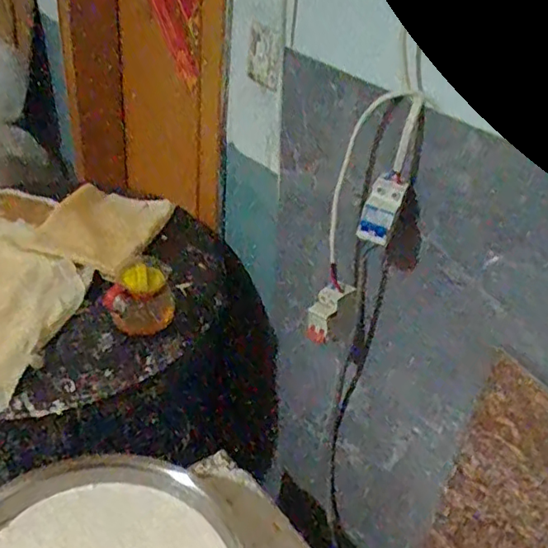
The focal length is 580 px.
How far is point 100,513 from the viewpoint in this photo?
77.3 cm

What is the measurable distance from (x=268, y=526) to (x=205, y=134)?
0.752 meters

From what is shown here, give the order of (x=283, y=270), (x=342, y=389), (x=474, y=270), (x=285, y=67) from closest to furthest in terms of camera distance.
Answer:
(x=474, y=270), (x=285, y=67), (x=342, y=389), (x=283, y=270)

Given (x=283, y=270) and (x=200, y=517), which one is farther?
(x=283, y=270)

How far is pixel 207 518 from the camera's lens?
778 mm

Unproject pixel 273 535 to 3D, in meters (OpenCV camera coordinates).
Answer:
(-0.001, 0.391, 0.865)

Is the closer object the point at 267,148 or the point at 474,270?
the point at 474,270

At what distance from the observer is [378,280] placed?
791 mm

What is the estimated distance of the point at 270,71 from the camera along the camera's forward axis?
35.55 inches

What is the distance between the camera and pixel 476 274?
2.100ft

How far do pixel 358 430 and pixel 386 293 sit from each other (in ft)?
0.914

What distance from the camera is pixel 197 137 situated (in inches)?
46.90

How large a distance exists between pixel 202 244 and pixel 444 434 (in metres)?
0.474

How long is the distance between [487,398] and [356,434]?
0.325 metres

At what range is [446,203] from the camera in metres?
0.649

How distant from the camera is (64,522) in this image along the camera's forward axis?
0.757 m

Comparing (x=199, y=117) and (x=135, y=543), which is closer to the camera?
(x=135, y=543)

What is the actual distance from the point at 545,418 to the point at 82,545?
578 millimetres

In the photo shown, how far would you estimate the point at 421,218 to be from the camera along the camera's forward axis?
0.678 m

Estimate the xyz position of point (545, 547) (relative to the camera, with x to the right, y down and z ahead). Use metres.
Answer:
(0.313, 0.315, 0.664)

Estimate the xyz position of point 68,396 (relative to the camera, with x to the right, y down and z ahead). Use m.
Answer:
(-0.290, 0.173, 0.815)

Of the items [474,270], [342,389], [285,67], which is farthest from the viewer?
[342,389]

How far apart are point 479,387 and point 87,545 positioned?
529 mm
